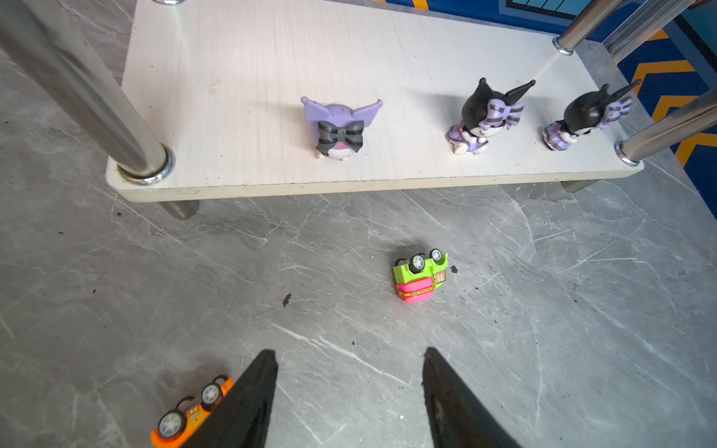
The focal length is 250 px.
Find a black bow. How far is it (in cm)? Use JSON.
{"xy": [332, 134], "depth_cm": 15.5}
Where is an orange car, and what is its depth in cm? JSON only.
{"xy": [182, 420], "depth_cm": 14.9}
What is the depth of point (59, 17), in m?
0.090
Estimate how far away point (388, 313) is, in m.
0.227
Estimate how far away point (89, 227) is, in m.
0.199
